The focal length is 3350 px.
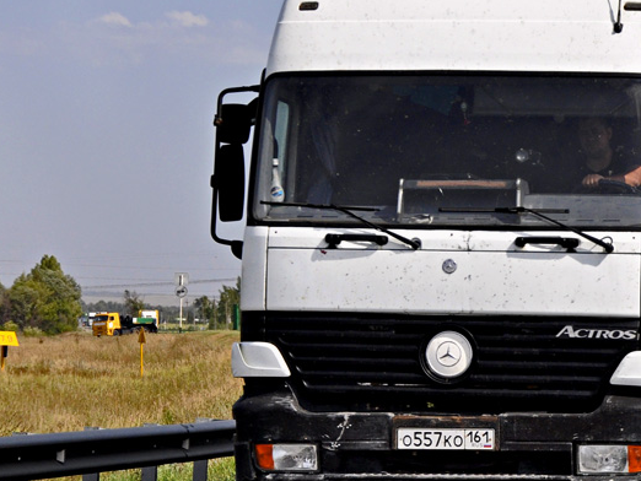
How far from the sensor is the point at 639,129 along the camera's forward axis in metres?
18.0

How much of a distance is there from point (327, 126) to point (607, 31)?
164 cm

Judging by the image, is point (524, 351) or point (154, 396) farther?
point (154, 396)

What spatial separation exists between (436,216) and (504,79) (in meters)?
1.08

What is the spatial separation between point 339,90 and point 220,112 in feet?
2.30

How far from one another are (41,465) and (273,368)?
5.01m

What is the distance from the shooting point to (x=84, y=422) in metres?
43.2

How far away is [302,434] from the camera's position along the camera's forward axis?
17.7 meters

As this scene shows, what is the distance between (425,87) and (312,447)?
2147 millimetres

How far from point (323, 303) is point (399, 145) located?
1.04 m

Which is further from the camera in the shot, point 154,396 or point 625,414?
point 154,396

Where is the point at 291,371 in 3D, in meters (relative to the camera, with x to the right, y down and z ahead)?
(-0.15, 0.70, 17.90)

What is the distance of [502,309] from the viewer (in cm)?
1738

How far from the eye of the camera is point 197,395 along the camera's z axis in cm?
5885

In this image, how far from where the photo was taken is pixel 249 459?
17903mm

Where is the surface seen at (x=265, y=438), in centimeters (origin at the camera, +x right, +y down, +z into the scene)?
(-29, 105, 1782)

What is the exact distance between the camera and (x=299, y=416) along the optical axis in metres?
17.7

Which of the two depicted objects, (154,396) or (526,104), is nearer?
(526,104)

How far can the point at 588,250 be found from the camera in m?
17.4

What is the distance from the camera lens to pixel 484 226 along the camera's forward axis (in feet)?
57.6

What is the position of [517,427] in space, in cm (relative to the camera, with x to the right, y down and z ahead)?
(103, 97, 1743)
